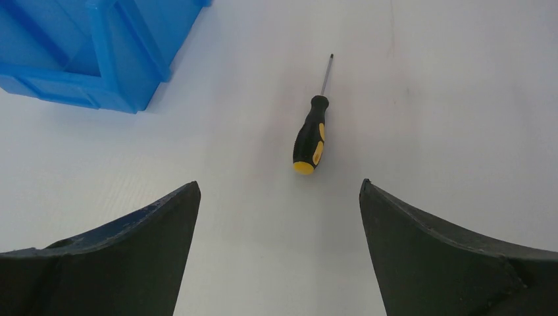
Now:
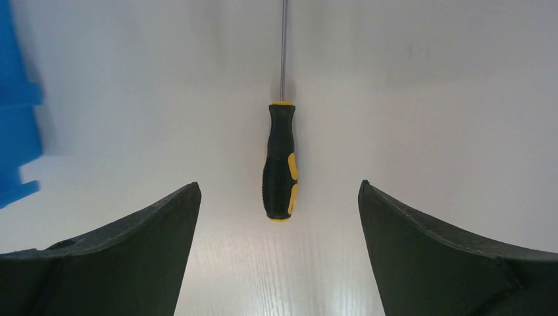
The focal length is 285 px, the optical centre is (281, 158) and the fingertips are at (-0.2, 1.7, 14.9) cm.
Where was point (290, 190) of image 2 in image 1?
[316, 144]
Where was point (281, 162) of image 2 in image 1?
[314, 125]
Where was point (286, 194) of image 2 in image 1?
[313, 146]
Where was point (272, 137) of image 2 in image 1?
[310, 114]
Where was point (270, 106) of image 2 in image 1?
[312, 98]
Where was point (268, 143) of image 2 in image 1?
[306, 117]
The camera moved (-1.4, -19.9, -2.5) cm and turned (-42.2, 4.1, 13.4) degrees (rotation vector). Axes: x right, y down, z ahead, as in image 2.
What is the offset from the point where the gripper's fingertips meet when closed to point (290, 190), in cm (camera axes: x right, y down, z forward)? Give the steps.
In image 1: (316, 144)
Lens distortion: small
With the camera's turn undone = (316, 144) rotated by (42.2, -4.1, -13.4) degrees = (266, -134)
Disparity in y = -134 - 190 = -324 px
Pixels from centre = -134 - 158 = -292 px
Depth = (focal length · move down - pixels from centre · move ahead) / disparity = (285 · (-19.9) - (-292) · (-2.5)) / (-324) = (-5671.5 - 730) / (-324) = -6401.5 / (-324) = 19.8 cm
Right of the camera = (x - centre x) · depth / focal length = (290 - 281) · 19.8 / 285 = 0.6 cm
Down from the camera = (y - centre y) · depth / focal length = (190 - 158) · 19.8 / 285 = 2.2 cm
Offset = (right, down, depth) - fingertips = (0.6, 2.2, 19.8) - (-0.2, 1.7, 14.9) = (0.8, 0.5, 4.9) cm
Between the fingers? no
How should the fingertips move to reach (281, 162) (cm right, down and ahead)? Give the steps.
In image 1: (314, 125)
Lens distortion: small
With the camera's turn undone = (314, 125) rotated by (42.2, -4.1, -13.4) degrees = (257, -173)
Disparity in y = -173 - 162 = -335 px
Pixels from centre = -173 - 158 = -331 px
Depth = (focal length · move down - pixels from centre · move ahead) / disparity = (285 · (-19.9) - (-331) · (-2.5)) / (-335) = (-5671.5 - 827.5) / (-335) = -6499 / (-335) = 19.4 cm
Right of the camera = (x - centre x) · depth / focal length = (281 - 281) · 19.4 / 285 = 0.0 cm
Down from the camera = (y - centre y) · depth / focal length = (162 - 158) · 19.4 / 285 = 0.3 cm
Offset = (right, down, depth) - fingertips = (0.0, 0.3, 19.4) - (-0.2, 1.7, 14.9) = (0.2, -1.4, 4.5) cm
Between the fingers? no
